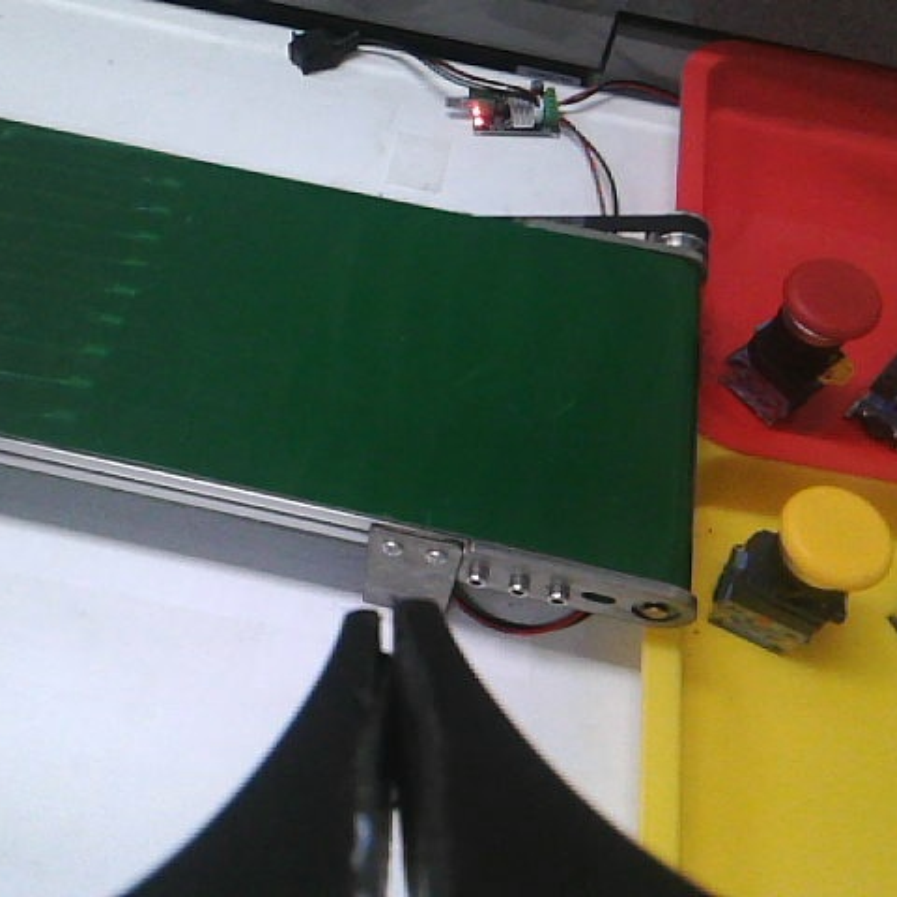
Operator: Starting from the middle of the photo, should the arm slide right or left to avoid the yellow tray at pixel (819, 770)?
Robot: left
Operator: Would taping a card over the right half of the image leave the yellow button at pixel (834, 537) mostly uncovered?
Robot: no
